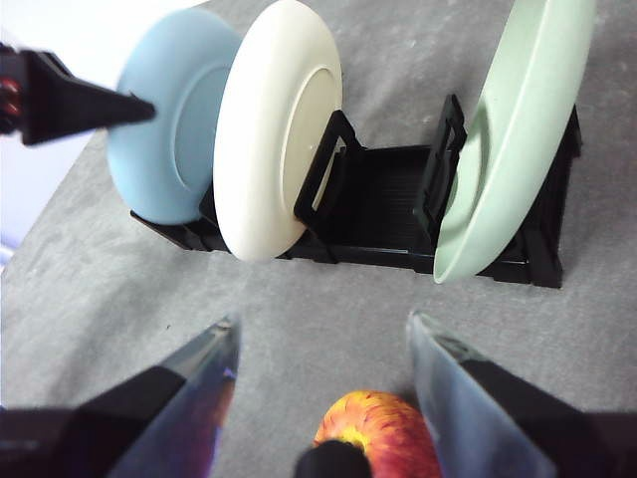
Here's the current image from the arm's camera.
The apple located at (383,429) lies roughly 13.5 centimetres from the fingertips.
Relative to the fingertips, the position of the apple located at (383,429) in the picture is lower.
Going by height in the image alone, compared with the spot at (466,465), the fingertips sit higher.
